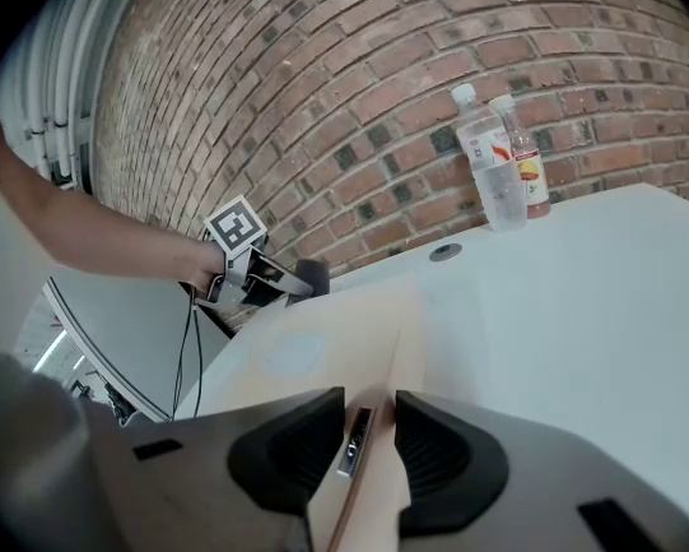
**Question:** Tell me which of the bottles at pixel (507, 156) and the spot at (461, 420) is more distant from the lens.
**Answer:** bottles at pixel (507, 156)

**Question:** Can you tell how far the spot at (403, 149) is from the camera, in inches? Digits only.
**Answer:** 12.6

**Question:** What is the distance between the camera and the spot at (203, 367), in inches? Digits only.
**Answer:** 31.2

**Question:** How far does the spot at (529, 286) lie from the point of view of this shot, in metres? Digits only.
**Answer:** 0.150

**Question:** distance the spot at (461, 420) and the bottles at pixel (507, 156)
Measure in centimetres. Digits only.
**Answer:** 31.5

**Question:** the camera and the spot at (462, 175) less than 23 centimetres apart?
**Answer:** no

